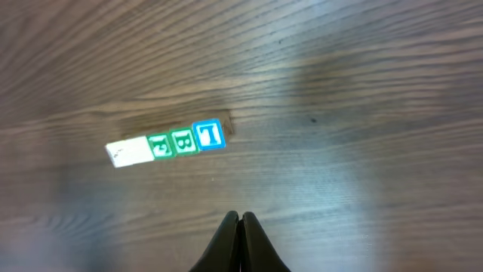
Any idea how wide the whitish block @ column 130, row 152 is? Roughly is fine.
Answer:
~3 cm
